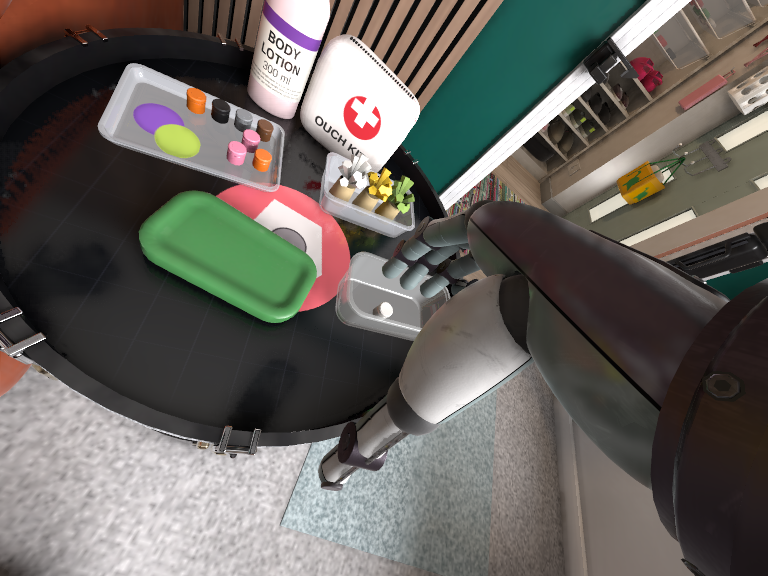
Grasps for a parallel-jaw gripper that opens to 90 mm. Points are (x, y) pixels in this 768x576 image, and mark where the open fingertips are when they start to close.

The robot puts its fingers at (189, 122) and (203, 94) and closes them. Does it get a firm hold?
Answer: Yes

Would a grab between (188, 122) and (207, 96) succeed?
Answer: Yes

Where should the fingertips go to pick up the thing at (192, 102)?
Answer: [[176, 111], [208, 100]]

